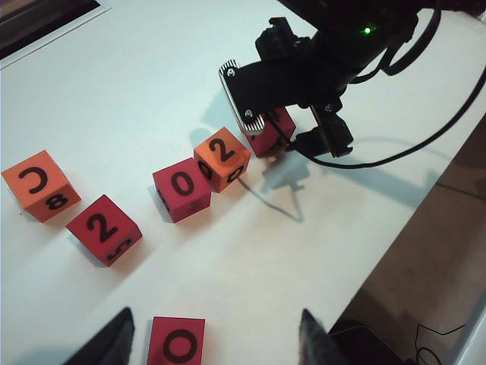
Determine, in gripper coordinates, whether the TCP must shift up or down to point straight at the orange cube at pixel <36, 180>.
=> down
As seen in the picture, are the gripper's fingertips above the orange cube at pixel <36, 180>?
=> no
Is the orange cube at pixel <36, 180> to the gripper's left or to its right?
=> left
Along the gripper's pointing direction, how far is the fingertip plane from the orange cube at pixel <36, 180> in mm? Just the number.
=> 261
